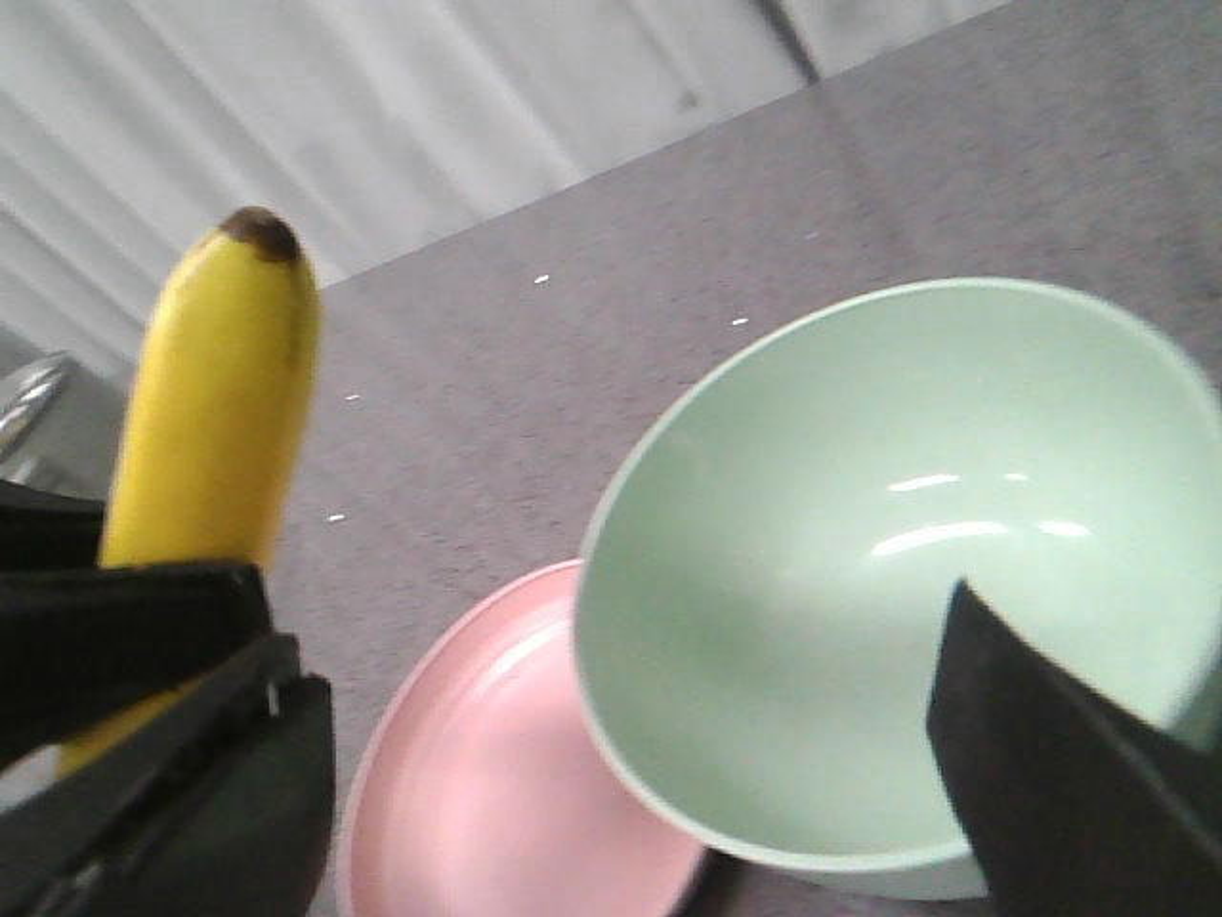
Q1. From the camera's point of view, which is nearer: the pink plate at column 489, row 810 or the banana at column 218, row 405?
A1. banana

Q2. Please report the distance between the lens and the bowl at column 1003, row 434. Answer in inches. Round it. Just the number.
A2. 13

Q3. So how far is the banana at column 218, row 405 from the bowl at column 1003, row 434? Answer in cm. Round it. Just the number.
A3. 27

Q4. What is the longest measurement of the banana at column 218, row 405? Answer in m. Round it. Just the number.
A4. 0.07

